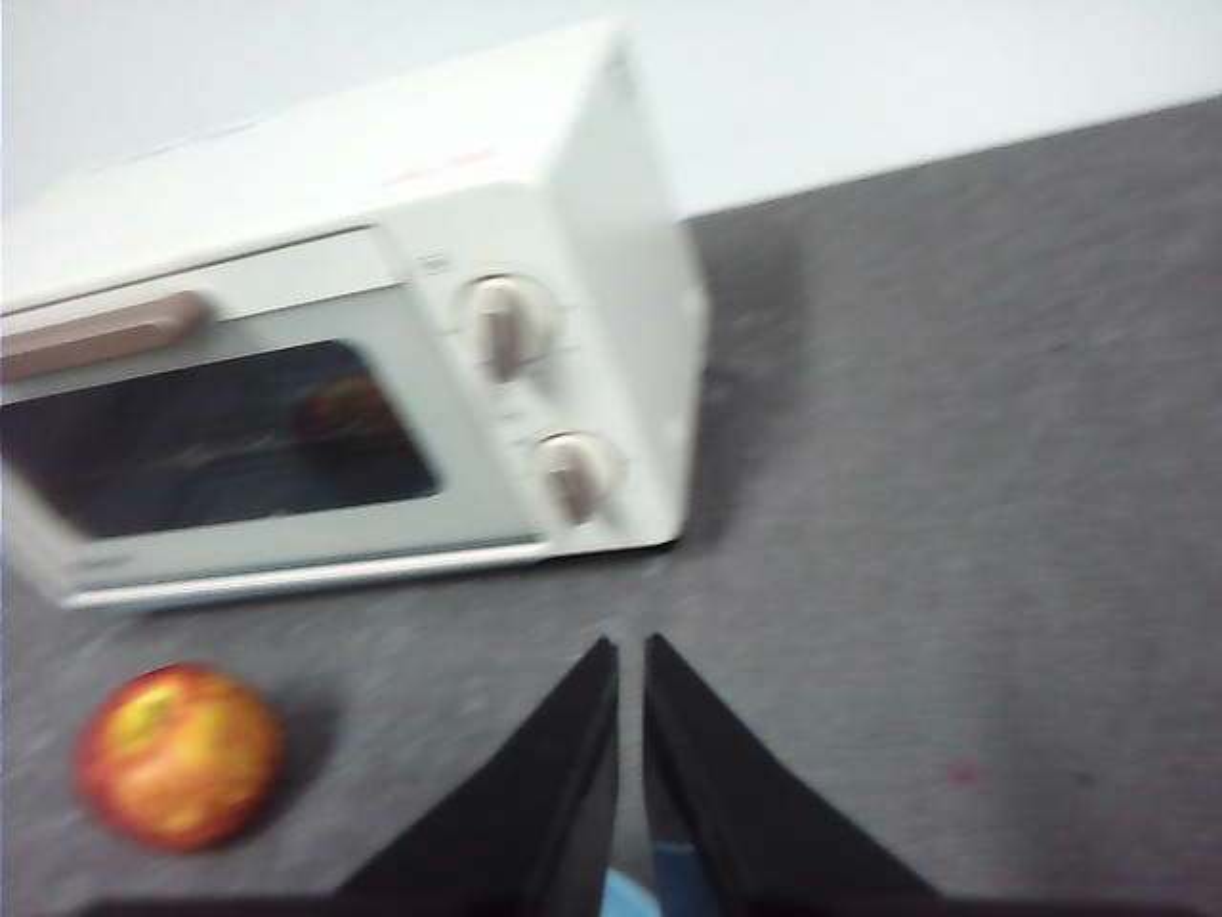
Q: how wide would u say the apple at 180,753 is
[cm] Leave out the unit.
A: 7.7
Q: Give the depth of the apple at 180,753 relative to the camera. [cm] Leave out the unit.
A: 33.6
